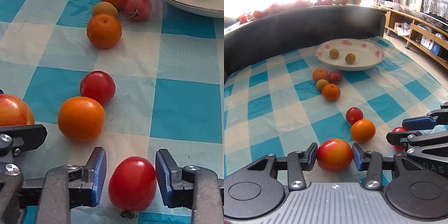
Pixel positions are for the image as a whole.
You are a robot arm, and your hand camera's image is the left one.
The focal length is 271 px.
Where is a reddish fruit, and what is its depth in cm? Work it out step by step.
Location: (138, 7)
Endpoints: (123, 8), (152, 8)
Size in pixels = 152 − 123 = 29 px
Real size ≈ 2.8 cm
Depth = focal length × real size ÷ size in pixels = 271 × 2.8 ÷ 29 = 26.2 cm
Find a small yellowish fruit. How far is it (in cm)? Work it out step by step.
Location: (104, 8)
Endpoints: (92, 8), (117, 9)
Size in pixels = √((117 − 92)² + (9 − 8)²) = 25 px
Real size ≈ 2.4 cm
Depth = focal length × real size ÷ size in pixels = 271 × 2.4 ÷ 25 = 26.0 cm
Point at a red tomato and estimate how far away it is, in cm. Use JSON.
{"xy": [131, 183], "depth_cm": 13.0}
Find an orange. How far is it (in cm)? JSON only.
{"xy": [82, 119], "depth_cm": 17.5}
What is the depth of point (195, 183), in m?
0.088
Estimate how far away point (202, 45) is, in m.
0.242
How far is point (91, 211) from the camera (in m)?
0.161
